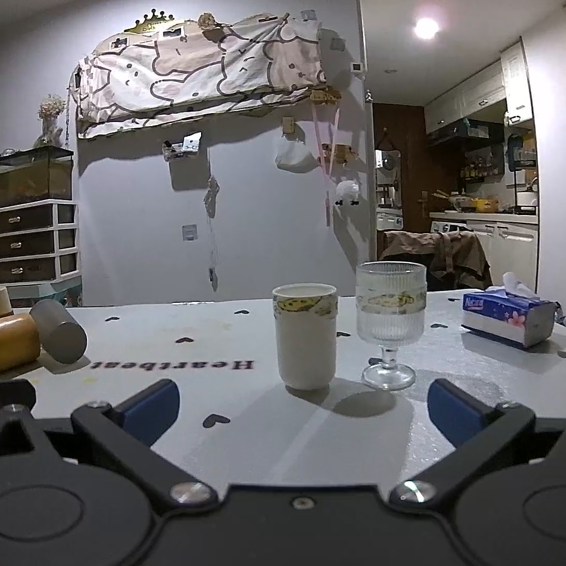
**Question:** Quick question, how long is the white cup at (305, 309)? Use m. Just the number.
**Answer:** 0.108

**Question:** If you measured straight from the blue tissue pack at (494, 314) to the white cup at (305, 309) with a ruler, what would you get? Use m. Just the number.
**Answer:** 0.283

**Question:** Would you mind estimating how wide the white cup at (305, 309) is? Use m. Just the number.
**Answer:** 0.058

**Question:** Camera-wise, the white cup at (305, 309) or the blue tissue pack, which is closer?
**Answer:** white cup

